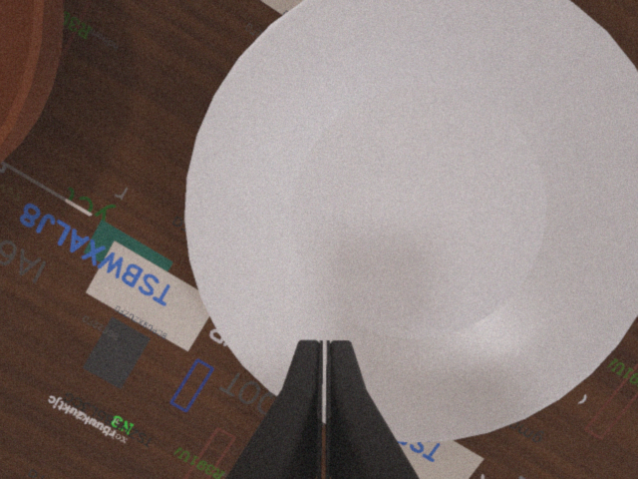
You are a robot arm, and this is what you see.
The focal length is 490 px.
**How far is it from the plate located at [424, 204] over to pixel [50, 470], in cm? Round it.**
23 cm

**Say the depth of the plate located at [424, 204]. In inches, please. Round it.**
9 in

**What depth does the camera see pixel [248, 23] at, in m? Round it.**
0.21 m

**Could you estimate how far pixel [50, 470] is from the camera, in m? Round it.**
0.25 m

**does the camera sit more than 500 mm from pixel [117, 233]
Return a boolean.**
False

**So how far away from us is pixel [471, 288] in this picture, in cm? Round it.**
23 cm

